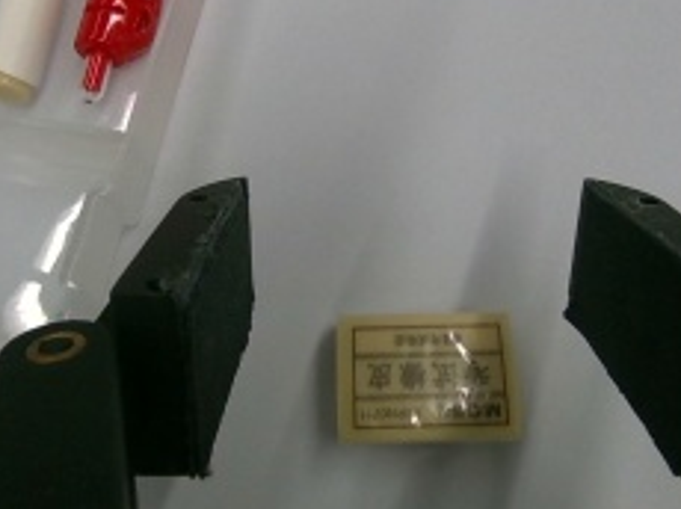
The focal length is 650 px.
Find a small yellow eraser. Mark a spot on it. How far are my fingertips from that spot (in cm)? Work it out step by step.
Where the fingertips would meet: at (413, 226), depth ≈ 11.4 cm
Small yellow eraser: at (430, 377), depth ≈ 11.6 cm
Ahead = object depth - fingertip depth = 11.6 - 11.4 = 0.2 cm
Right of the fingertips ≈ 0.3 cm
Down from the fingertips ≈ 2.7 cm
Total distance = √(ahead² + right² + down²) = √(0.2² + 0.3² + 2.7²) = 2.7 cm
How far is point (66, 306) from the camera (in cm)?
13.2
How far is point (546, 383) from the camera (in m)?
0.127
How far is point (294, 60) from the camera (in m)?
0.154
